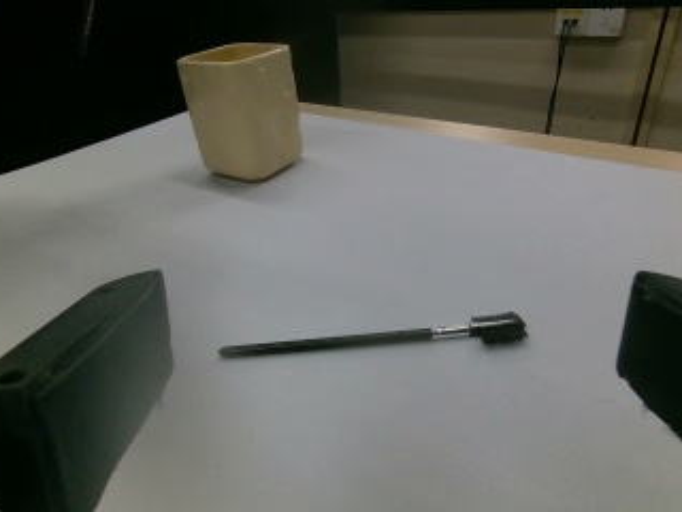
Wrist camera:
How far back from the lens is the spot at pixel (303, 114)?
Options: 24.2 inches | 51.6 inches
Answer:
24.2 inches
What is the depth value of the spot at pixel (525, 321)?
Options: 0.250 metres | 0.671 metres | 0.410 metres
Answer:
0.250 metres
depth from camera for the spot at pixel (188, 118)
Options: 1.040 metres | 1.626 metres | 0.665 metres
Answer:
0.665 metres
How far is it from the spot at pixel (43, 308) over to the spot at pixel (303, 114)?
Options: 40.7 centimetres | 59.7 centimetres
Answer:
40.7 centimetres
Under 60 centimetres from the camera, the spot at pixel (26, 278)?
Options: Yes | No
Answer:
Yes
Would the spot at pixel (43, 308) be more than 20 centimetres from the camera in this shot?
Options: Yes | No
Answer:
Yes
